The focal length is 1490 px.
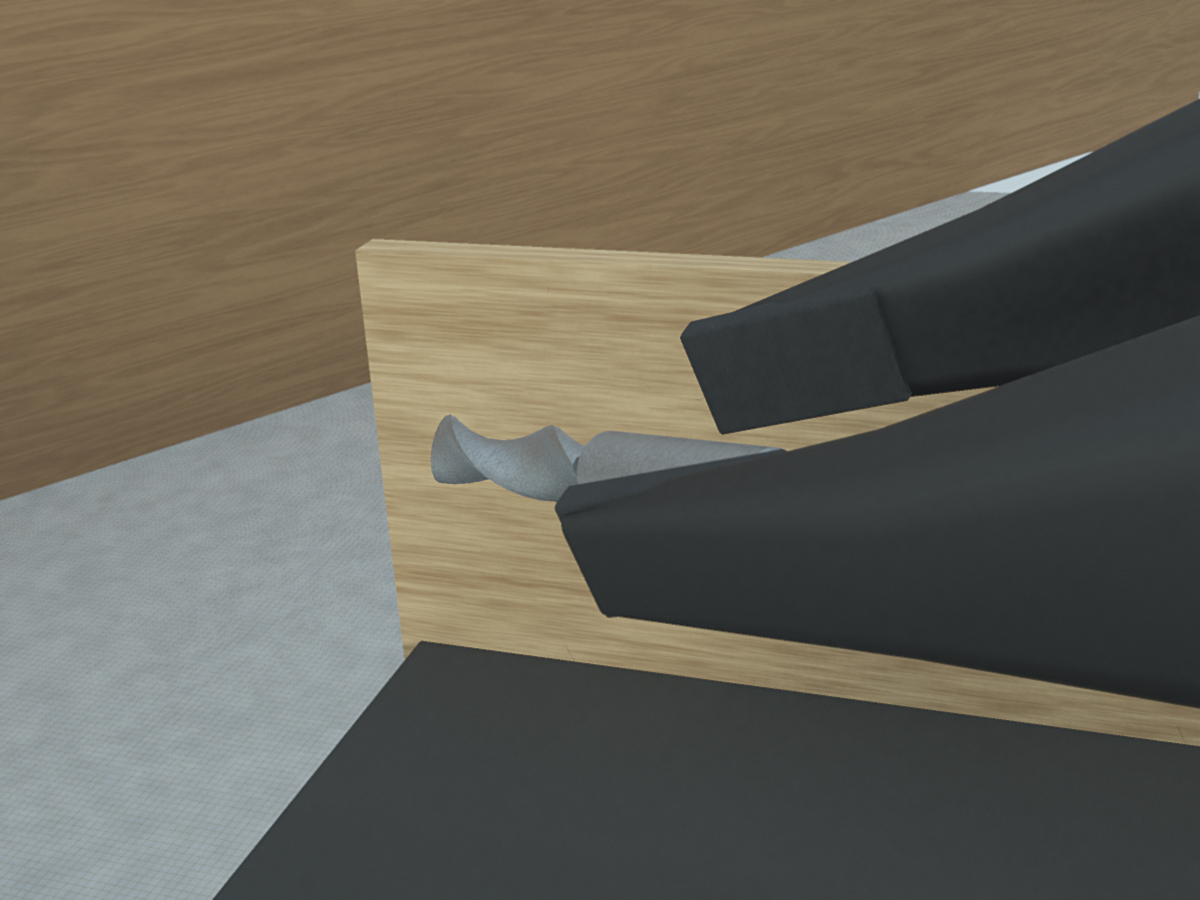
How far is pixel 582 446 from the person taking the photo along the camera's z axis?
0.780 feet

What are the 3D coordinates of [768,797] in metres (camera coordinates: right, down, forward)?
(0.079, 0.163, 0.702)

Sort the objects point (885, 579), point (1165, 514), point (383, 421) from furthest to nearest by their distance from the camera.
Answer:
point (383, 421) > point (885, 579) > point (1165, 514)

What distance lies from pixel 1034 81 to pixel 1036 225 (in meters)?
4.655

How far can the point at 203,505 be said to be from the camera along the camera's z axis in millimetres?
2767

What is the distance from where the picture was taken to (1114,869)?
25.40 inches

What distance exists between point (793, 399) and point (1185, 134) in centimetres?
7.2

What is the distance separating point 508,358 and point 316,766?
54.39 inches

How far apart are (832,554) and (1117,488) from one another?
0.037 metres

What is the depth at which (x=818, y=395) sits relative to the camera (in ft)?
0.801

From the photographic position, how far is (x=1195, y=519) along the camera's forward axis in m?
0.146

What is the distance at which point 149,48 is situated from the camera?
9.068 ft

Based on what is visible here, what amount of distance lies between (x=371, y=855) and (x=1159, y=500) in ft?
1.910

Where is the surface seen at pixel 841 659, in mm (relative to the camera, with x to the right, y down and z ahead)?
(124, 107, 765)

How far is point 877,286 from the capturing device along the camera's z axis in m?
0.233

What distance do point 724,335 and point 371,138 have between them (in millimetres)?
2988

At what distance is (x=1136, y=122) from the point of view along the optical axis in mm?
4998

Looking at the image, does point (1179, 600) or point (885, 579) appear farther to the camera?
point (885, 579)

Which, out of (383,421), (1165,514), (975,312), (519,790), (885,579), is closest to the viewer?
(1165,514)

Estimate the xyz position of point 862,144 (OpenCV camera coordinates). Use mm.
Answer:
(727, -846, 4133)

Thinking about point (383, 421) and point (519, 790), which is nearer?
point (519, 790)

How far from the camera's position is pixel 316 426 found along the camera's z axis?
10.121ft

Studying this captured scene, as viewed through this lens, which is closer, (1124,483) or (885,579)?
(1124,483)
